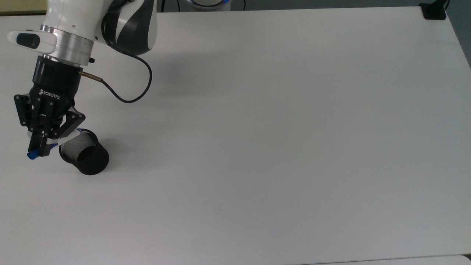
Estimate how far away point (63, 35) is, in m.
0.550
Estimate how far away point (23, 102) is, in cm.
59.9
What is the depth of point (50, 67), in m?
0.560
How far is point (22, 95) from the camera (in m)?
0.605
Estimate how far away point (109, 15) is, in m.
0.629
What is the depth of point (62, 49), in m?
0.554
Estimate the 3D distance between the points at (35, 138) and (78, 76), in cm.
14.1
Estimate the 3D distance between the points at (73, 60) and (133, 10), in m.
0.153
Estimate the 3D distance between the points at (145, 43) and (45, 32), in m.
0.181
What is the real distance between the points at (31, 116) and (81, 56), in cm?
14.4
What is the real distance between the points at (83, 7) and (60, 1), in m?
0.035
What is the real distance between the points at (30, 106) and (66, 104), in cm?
8.8
